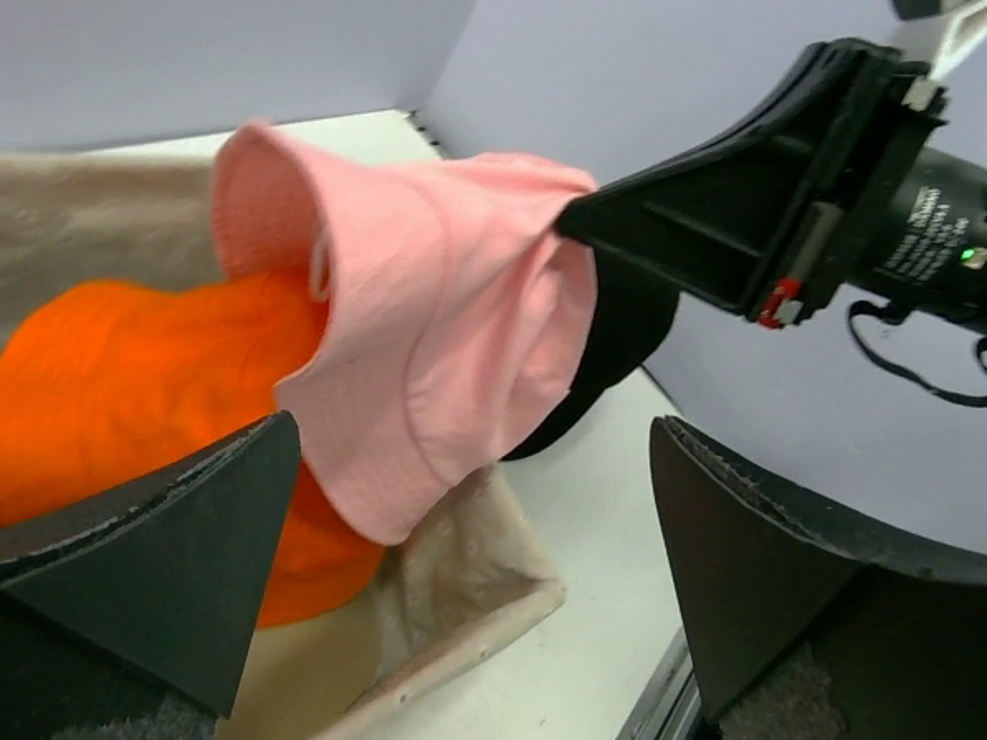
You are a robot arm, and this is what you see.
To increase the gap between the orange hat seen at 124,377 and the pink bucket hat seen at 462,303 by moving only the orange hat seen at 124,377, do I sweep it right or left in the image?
left
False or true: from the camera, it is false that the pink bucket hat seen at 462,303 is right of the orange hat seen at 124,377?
false
